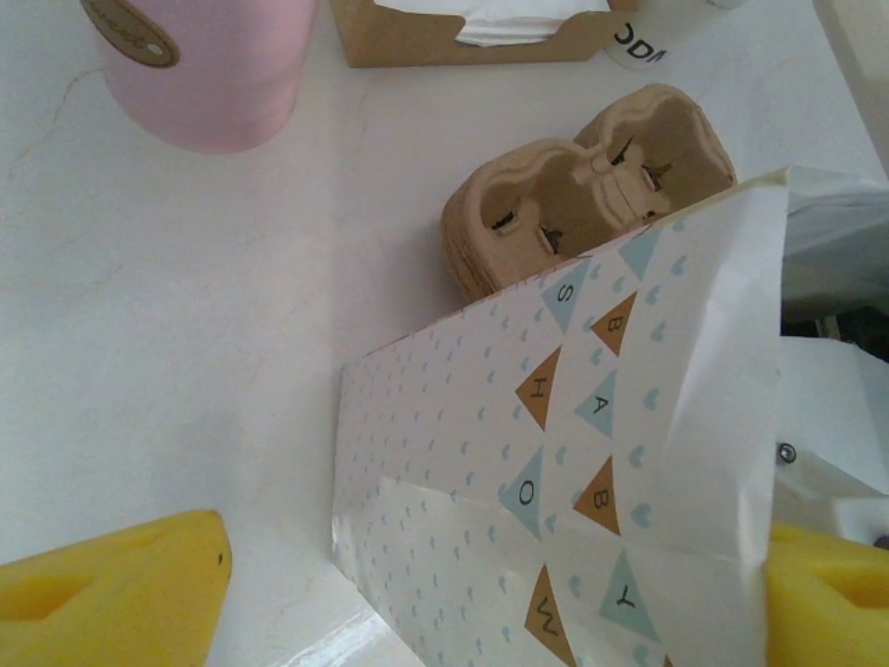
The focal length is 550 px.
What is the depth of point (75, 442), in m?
0.262
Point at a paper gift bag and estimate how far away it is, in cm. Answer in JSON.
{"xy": [557, 452], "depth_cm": 10.3}
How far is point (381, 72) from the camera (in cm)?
36.2
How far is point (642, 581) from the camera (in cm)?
8.0
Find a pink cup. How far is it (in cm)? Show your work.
Pixel: (227, 93)
Endpoints: (104, 76), (299, 76)
Size in pixels = 299 - 104 = 195 px
True size ≈ 9.6 cm
Depth = focal length · true size / size in pixels = 550 · 9.6 / 195 = 27.1 cm
